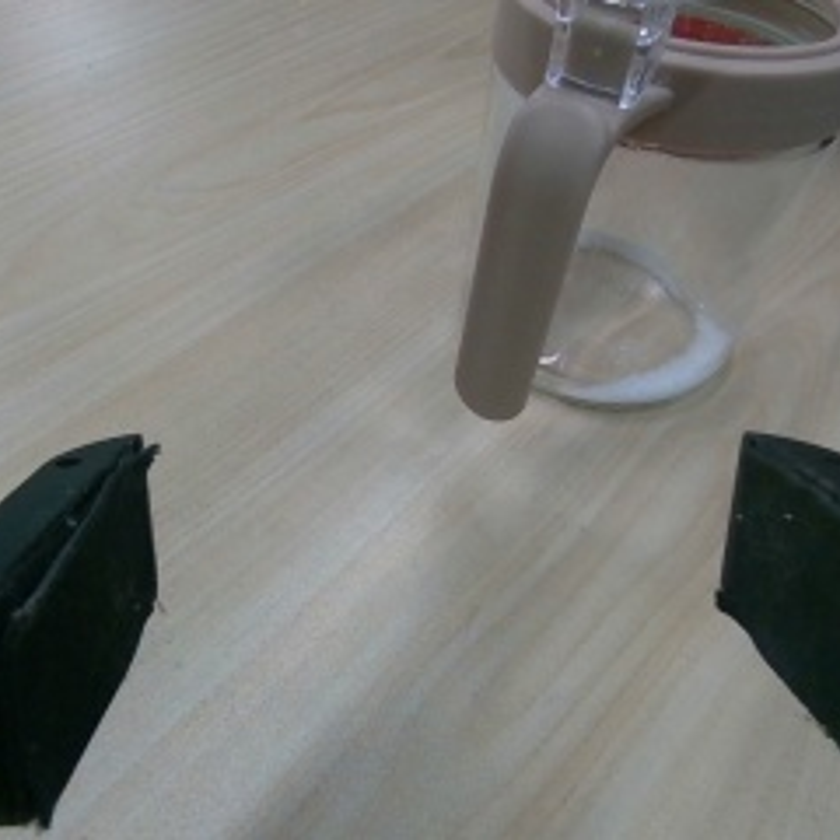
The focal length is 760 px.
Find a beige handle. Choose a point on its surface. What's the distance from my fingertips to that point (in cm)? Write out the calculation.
Where the fingertips would meet: pixel (446, 471), depth ≈ 11.4 cm
Beige handle: pixel (568, 127), depth ≈ 13.0 cm
Ahead = object depth - fingertip depth = 13.0 - 11.4 = 1.6 cm
Right of the fingertips ≈ 2.2 cm
Down from the fingertips ≈ -5.8 cm
Distance = √(ahead² + right² + down²) = √(1.6² + 2.2² + (-5.8)²) = 6.4 cm
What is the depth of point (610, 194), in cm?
16.0
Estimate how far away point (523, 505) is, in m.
0.18
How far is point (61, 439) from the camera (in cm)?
19.3
